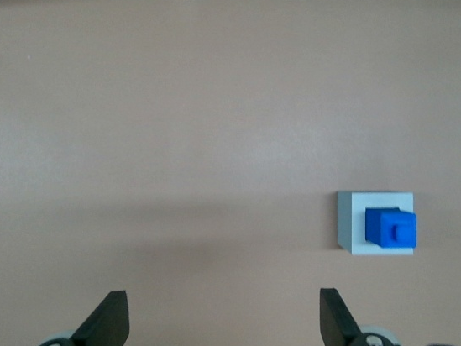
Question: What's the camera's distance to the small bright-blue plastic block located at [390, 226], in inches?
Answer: 16.5 in

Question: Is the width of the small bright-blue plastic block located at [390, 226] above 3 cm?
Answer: yes

